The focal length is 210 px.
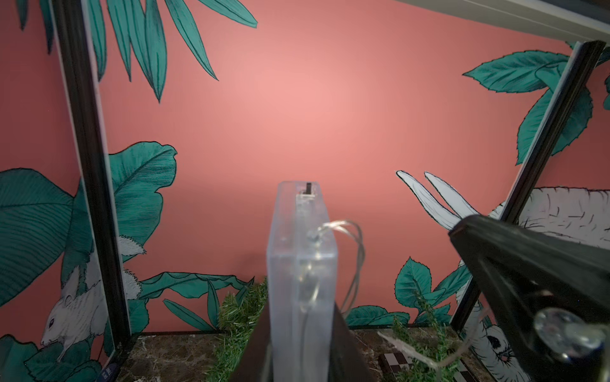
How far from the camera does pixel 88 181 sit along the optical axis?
1.554ft

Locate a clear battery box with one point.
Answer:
[302, 265]

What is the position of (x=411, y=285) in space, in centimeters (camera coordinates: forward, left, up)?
(79.6, -41.9, -34.7)

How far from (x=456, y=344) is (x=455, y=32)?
0.890 metres

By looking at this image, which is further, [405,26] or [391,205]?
[391,205]

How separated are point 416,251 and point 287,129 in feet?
1.960

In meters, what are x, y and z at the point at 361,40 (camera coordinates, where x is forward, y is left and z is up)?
(0.518, -0.151, 0.327)

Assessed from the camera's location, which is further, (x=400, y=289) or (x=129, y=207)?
(x=400, y=289)

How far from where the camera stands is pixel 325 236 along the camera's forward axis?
6.2 centimetres

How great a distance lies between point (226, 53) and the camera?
1.560 feet

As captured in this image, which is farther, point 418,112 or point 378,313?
point 378,313

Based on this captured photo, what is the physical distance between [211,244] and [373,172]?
1.675 ft

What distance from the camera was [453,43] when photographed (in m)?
0.557

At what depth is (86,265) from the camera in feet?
1.643

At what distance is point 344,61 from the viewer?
0.526 m

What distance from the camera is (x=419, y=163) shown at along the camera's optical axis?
0.649 meters

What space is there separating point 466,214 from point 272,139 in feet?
2.263

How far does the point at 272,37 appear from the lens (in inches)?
18.99
